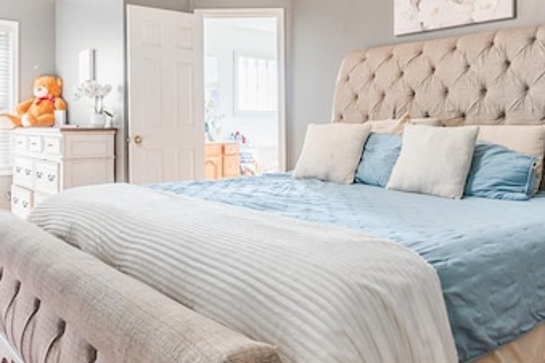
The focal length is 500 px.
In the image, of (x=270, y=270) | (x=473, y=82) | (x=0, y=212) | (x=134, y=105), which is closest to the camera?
(x=270, y=270)

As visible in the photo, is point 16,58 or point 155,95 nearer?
point 155,95

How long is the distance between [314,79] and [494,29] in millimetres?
1613

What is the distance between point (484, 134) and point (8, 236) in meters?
2.19

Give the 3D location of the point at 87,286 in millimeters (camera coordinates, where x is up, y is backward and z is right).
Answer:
(-251, -1279, -447)

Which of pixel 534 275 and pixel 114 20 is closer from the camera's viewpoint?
pixel 534 275

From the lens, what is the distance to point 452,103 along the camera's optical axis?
9.44 feet

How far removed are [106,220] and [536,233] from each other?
1422mm

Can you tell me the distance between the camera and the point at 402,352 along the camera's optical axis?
3.43 feet

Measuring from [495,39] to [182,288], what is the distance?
234 centimetres

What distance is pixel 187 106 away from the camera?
4.38 meters

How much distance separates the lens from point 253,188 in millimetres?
2532

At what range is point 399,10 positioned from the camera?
3.33m

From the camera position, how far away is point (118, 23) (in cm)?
407

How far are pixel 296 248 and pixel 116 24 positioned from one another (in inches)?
138

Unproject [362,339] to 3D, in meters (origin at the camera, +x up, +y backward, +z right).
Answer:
(-0.30, -0.98, 0.18)

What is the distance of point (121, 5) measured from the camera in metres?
4.01

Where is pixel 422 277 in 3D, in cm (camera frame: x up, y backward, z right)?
(-22, -115, 35)

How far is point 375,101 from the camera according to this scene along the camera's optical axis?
335cm

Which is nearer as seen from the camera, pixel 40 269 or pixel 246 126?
pixel 40 269

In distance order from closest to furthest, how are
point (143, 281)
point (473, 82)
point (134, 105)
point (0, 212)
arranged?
point (143, 281) < point (0, 212) < point (473, 82) < point (134, 105)

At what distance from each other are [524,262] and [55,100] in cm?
477

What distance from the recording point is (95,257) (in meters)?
1.65
